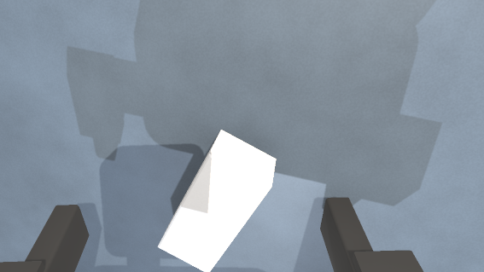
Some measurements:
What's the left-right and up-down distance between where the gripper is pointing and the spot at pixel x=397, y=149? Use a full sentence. Relative to where the gripper currently aims, the spot at pixel x=397, y=149 lies 8cm to the right and 3cm up.
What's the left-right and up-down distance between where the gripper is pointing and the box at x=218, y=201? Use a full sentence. Relative to where the gripper currently aims, the box at x=218, y=201 lies 1cm to the right and 1cm up.
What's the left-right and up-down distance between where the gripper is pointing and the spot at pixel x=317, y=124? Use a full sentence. Relative to where the gripper currently aims, the spot at pixel x=317, y=124 lies 5cm to the right and 4cm up.
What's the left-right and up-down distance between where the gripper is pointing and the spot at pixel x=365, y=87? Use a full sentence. Relative to where the gripper currently aims, the spot at pixel x=365, y=87 lies 7cm to the right and 6cm up.
